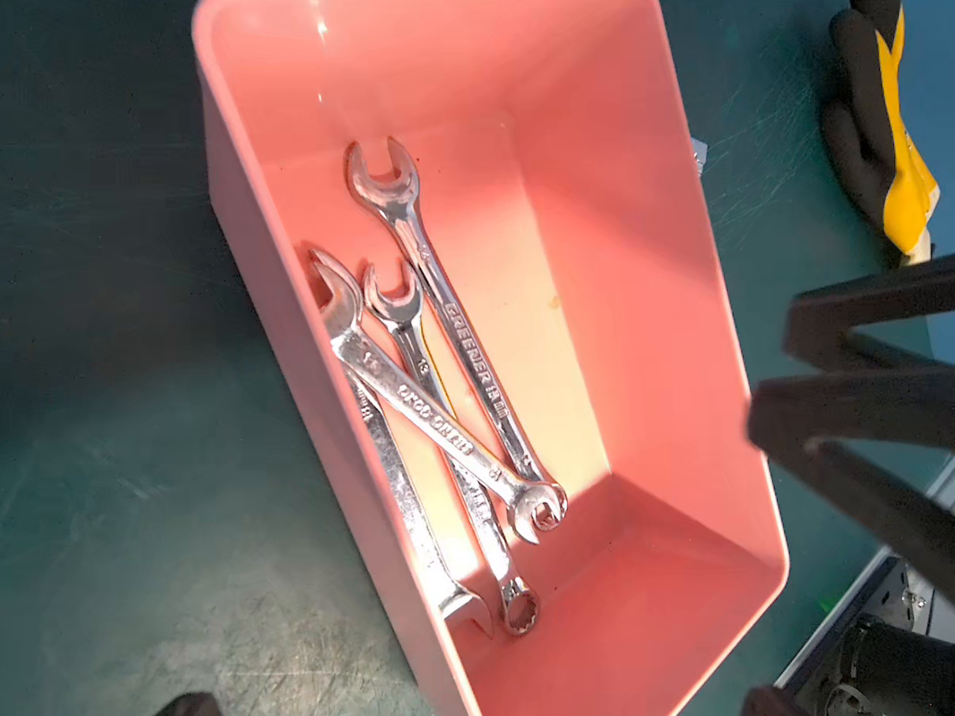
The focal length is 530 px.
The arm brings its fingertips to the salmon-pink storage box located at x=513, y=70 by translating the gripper 0.4 inches to the right, 3.6 inches up and 6.7 inches forward.
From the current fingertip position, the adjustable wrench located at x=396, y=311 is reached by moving 1.5 inches to the left, 0.4 inches up and 5.4 inches forward.
